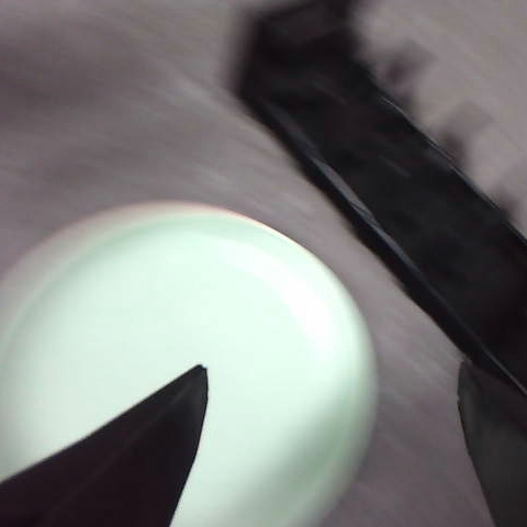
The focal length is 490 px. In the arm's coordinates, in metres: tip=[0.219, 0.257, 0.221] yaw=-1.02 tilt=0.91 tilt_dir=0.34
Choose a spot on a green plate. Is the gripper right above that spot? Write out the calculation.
Green plate: pixel (193, 318)
Spot straight below the gripper: (242, 470)
Gap right in the picture ≈ -0.040 m
Gap up in the picture ≈ 0.087 m
Picture right, in the arm's axes = (cos(yaw), sin(yaw)) = (cos(-1.02), sin(-1.02)) = (0.523, -0.852)
Picture up, in the arm's axes = (-sin(yaw), cos(yaw)) = (0.852, 0.523)
Move = gap right × picture right + gap up × picture up = -0.040 × (0.523, -0.852) + 0.087 × (0.852, 0.523) = (0.053, 0.080) m
Goal = tip + move = (0.219, 0.257) + (0.053, 0.080) = (0.272, 0.337) m
Distance to move = √(0.053² + 0.080²) = 0.096 m
Lined up (within 0.02 m)? 0.096 ≥ 0.02, so no
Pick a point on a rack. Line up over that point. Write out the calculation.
Rack: pixel (445, 243)
Spot straight below the gripper: (242, 470)
Gap right in the picture ≈ 0.134 m
Gap up in the picture ≈ 0.162 m
Picture right, in the arm's axes = (cos(yaw), sin(yaw)) = (cos(-1.02), sin(-1.02)) = (0.523, -0.852)
Picture up, in the arm's axes = (-sin(yaw), cos(yaw)) = (0.852, 0.523)
Move = gap right × picture right + gap up × picture up = 0.134 × (0.523, -0.852) + 0.162 × (0.852, 0.523) = (0.208, -0.029) m
Goal = tip + move = (0.219, 0.257) + (0.208, -0.029) = (0.427, 0.228) m
Distance to move = √(0.208² + (-0.029)²) = 0.210 m
Lined up before moving (within 0.02 m)? 0.210 ≥ 0.02, so no
